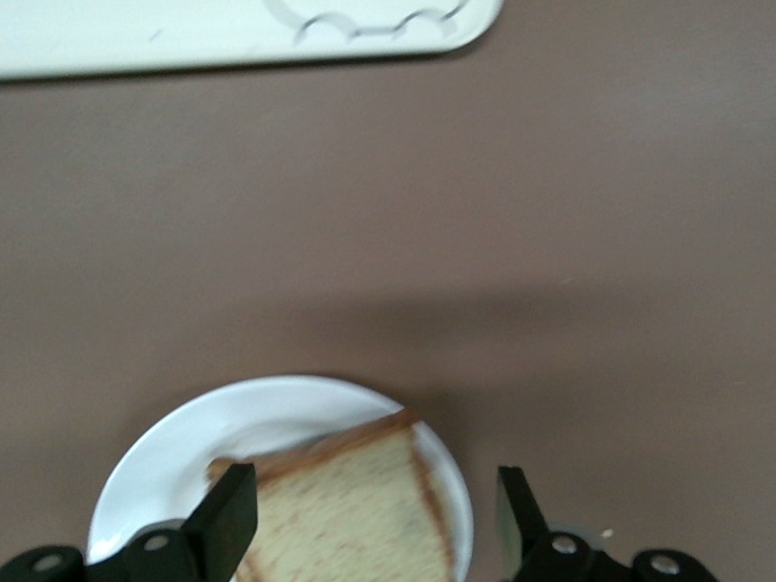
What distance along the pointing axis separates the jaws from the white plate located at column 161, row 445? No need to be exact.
approximately 5 in
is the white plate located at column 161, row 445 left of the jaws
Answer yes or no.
yes
